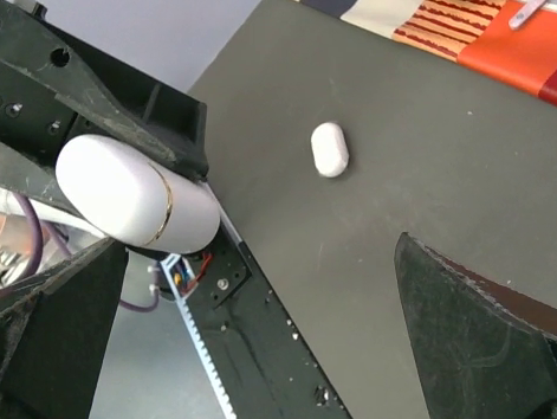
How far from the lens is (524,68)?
1.400 ft

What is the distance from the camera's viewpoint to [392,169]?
0.496m

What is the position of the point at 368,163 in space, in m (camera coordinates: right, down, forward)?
(0.100, -0.051, 0.515)

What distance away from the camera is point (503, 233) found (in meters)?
0.413

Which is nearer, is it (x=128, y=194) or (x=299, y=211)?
(x=128, y=194)

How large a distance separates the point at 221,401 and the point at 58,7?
569 mm

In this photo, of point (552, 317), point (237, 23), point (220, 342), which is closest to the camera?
point (552, 317)

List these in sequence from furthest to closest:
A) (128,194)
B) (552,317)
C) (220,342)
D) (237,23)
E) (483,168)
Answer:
(237,23) > (220,342) > (483,168) > (128,194) > (552,317)

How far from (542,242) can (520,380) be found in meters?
0.362

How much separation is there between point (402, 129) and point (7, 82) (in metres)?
0.398

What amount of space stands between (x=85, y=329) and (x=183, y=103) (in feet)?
0.399

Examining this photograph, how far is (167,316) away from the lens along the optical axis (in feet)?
2.070

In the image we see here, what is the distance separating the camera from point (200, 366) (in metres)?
0.572

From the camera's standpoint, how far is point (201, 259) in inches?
24.26

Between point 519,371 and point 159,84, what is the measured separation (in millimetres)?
178

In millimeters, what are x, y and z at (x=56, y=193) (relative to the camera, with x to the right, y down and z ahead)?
(-82, -6, 169)

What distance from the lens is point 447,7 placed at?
504 millimetres

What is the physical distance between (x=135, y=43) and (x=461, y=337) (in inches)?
28.85

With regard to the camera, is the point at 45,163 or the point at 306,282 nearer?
the point at 45,163

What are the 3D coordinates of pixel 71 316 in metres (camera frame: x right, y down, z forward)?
(-0.048, 0.025, 0.108)

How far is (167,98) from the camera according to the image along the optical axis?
8.14 inches

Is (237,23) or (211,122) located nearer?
(211,122)

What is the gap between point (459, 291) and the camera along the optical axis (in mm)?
103
